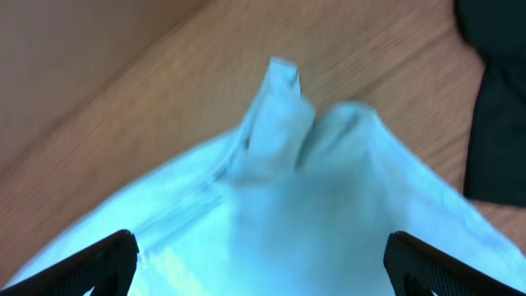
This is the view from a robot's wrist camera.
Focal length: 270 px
1. Someone wants to drag the cloth at 264,217 to the black garment at 491,19. Do they drag it right or left in the picture?
[A] left
[B] right
[B]
2. Looking at this image, if the gripper moves 0.3 meters forward, will the fingertips travel beyond the cloth at 264,217?
[A] Yes
[B] No
[A]
3. Does the black garment at 491,19 need to move down or up in the image so that it reaches the cloth at 264,217?
[A] up
[B] down
[B]
4. Would the gripper's fingertips stop short of the black garment at 491,19 on a forward move of 0.08 meters?
[A] Yes
[B] No
[A]
